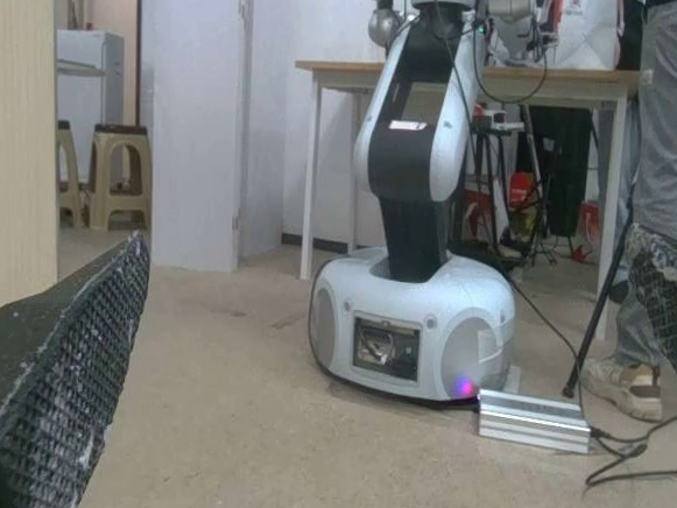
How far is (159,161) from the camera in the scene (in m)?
2.385

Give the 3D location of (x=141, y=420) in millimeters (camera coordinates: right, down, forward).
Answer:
(-428, 270, 1238)

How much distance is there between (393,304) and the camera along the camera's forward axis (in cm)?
139.1

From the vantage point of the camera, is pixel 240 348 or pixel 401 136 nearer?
pixel 401 136

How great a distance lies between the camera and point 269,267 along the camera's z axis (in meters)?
2.544

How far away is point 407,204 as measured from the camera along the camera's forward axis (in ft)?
4.774

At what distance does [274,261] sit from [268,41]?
30.43 inches

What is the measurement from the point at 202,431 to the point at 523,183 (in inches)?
113.91

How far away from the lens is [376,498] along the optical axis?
1050 mm

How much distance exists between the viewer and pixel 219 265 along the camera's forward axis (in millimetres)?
2416

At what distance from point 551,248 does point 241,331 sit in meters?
2.225

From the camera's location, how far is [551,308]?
2256mm

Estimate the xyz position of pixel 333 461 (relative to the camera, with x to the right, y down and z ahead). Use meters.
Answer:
(-0.010, 0.314, 1.153)

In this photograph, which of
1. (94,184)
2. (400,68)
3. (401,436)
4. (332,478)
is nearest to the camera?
(332,478)

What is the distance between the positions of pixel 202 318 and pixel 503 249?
176.1 centimetres

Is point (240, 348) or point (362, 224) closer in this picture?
point (240, 348)

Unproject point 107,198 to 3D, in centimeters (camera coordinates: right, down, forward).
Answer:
(-113.3, -20.4, 277.8)

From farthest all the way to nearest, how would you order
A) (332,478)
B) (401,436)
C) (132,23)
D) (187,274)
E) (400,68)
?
1. (132,23)
2. (187,274)
3. (400,68)
4. (401,436)
5. (332,478)

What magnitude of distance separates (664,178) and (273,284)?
1.403 metres

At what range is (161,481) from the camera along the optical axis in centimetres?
104.1

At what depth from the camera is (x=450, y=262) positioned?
1602 mm

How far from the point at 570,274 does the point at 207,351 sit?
1.957 m
